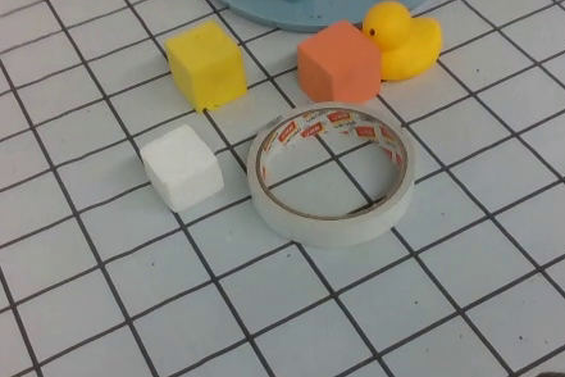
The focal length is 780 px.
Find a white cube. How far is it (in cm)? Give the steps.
Location: (182, 168)
Edges: (165, 135), (200, 201)
Size in pixels = sqrt((200 - 165)^2 + (201 - 135)^2) = 75 px
Physical size ≈ 4.1 cm
Depth = focal length * physical size / size in pixels = 780 * 4.1 / 75 = 42.6 cm
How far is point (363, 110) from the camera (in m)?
0.448
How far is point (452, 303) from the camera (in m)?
0.388
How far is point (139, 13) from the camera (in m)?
0.550
